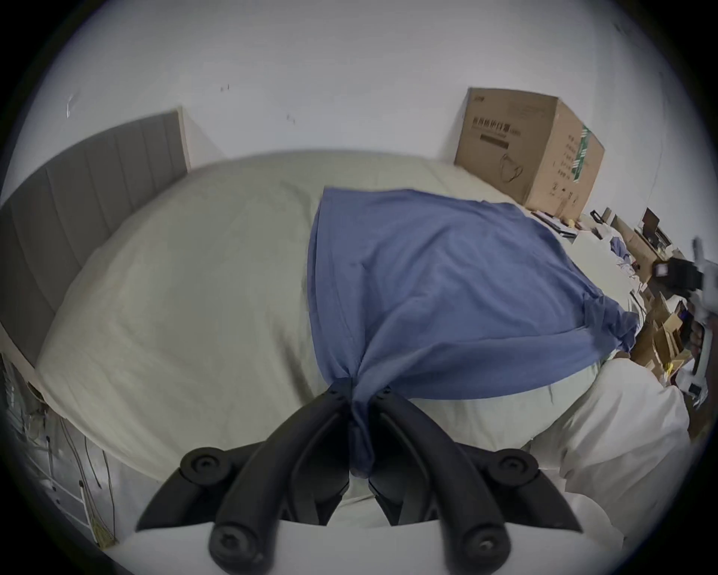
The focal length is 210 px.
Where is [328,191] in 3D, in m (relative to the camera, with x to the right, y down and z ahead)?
(-0.068, -0.211, 0.429)

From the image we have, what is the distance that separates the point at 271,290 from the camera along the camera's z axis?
23.3cm

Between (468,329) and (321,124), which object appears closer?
(468,329)

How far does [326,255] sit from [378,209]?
0.17 meters

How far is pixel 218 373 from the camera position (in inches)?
6.17

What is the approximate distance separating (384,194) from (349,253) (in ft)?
0.78

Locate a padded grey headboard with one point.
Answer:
(89, 201)

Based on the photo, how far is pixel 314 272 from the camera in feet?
0.80

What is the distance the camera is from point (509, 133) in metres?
0.61

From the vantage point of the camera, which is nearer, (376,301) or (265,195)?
(376,301)

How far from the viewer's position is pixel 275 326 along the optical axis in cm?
20.0

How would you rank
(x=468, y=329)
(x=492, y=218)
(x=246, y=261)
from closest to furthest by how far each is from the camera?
(x=468, y=329) → (x=246, y=261) → (x=492, y=218)

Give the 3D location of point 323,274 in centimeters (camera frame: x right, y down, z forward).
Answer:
(-3.8, -1.4, 22.5)

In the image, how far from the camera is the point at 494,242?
1.067ft

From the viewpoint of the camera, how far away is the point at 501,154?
2.297 feet

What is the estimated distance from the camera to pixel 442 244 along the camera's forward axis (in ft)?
0.96

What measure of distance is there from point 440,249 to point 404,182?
0.37 metres

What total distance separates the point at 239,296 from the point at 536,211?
1.03 meters
